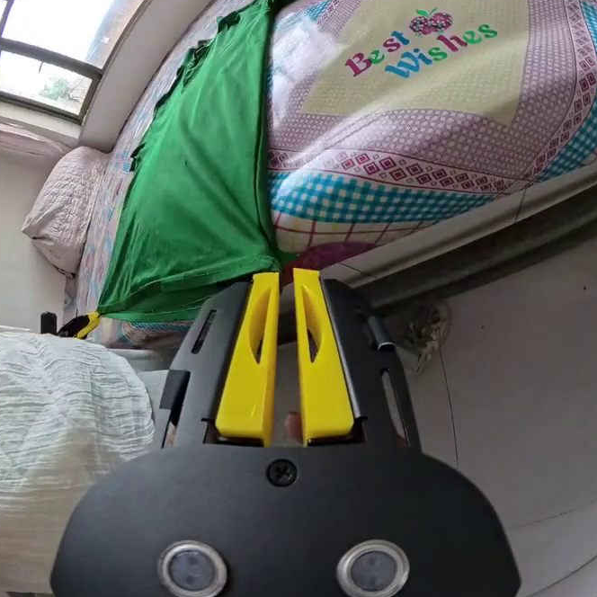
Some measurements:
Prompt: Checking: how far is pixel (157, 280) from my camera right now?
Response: roughly 0.345 meters

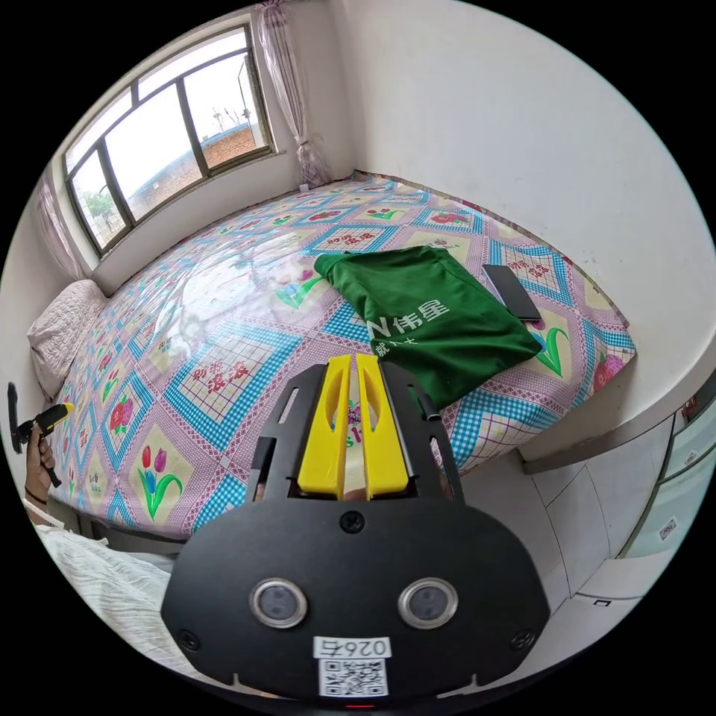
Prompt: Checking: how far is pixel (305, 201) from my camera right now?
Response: roughly 1.123 meters

